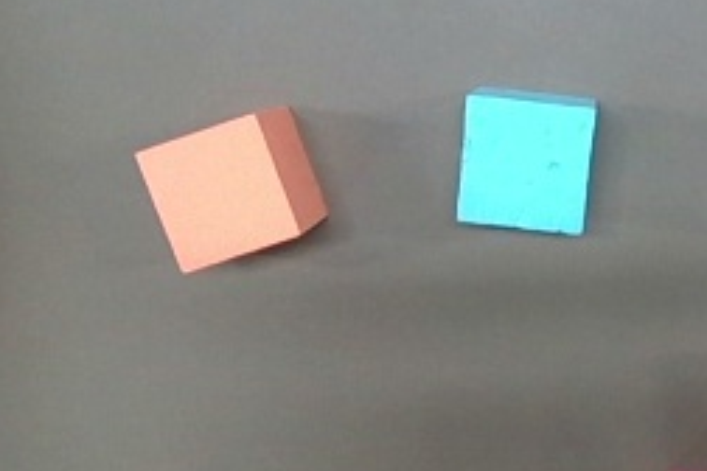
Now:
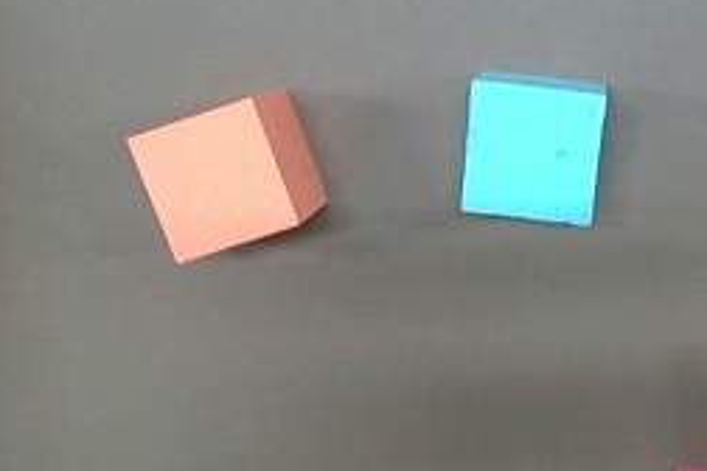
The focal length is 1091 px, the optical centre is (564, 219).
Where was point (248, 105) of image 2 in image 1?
[251, 120]
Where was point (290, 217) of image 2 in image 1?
[292, 228]
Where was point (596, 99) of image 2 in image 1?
[586, 113]
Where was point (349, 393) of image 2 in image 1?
[349, 401]
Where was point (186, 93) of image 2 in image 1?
[191, 110]
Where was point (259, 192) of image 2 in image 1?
[262, 204]
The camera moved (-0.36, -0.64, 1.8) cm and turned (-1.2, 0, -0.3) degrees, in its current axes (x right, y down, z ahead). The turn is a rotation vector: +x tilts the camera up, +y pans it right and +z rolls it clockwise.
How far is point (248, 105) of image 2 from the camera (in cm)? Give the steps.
Same point in image 1: (251, 120)
Lens distortion: small
Without the rotation = (251, 120) rotated by (1.2, 0, 0.3) degrees = (251, 95)
Shift in y = 95 - 105 = -10 px
Pixels from centre = 95 - 219 = -124 px
Depth = (focal length * move down - pixels from centre * move ahead) / shift = (1091 * (-0.64) - (-124) * 1.8) / (-10) = (-698.24 - (-223.2)) / (-10) = -475.04 / (-10) = 47.5 cm
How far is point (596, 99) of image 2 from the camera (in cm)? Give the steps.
Same point in image 1: (586, 113)
Lens distortion: small
Without the rotation = (586, 113) rotated by (1.2, 0, 0.3) degrees = (587, 90)
Shift in x = 587 - 596 = -9 px, too small to triangulate
Estimated depth: about 47.5 cm
